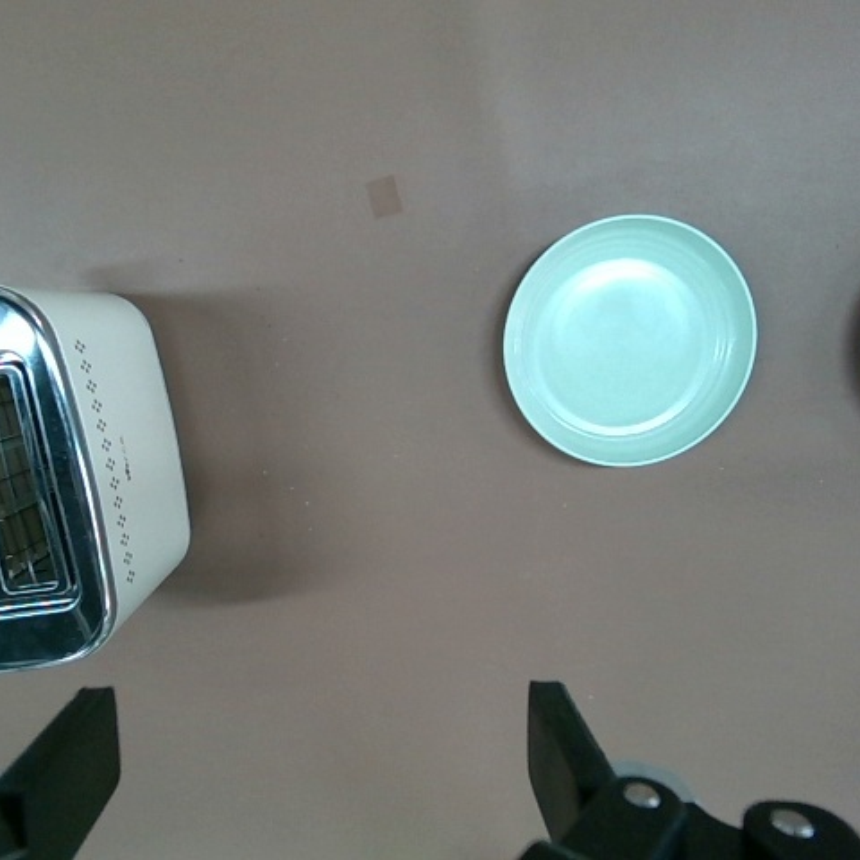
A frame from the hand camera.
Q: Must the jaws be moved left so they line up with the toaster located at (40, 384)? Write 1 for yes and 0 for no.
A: 1
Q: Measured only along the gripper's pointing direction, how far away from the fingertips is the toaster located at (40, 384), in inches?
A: Approximately 10.2 in
